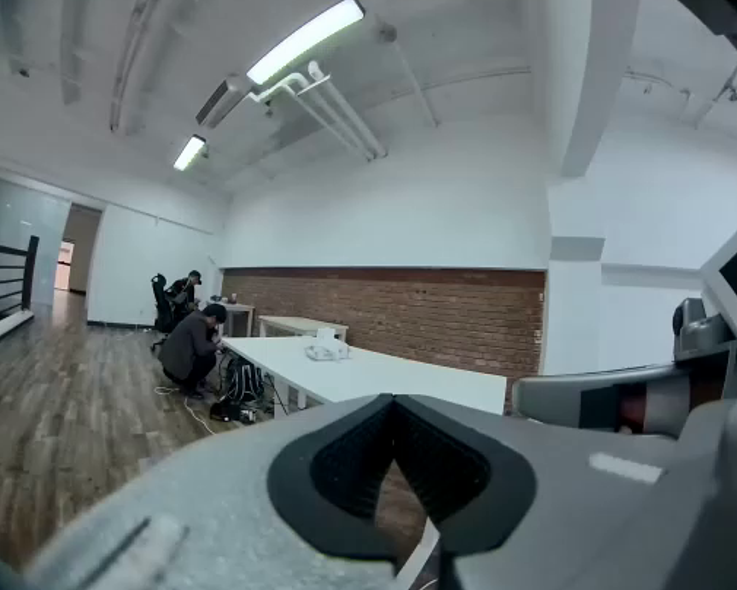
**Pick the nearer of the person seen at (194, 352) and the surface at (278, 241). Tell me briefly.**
Pretty sure it's the person seen at (194, 352).

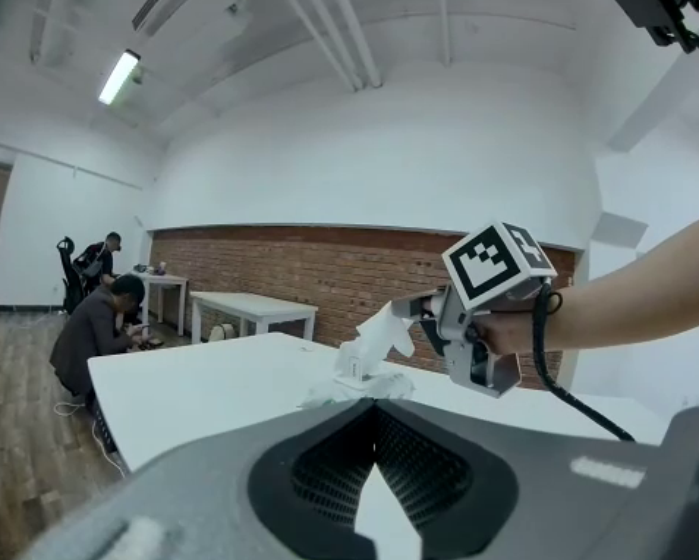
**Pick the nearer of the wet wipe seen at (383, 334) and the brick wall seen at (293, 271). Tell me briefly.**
Pretty sure it's the wet wipe.

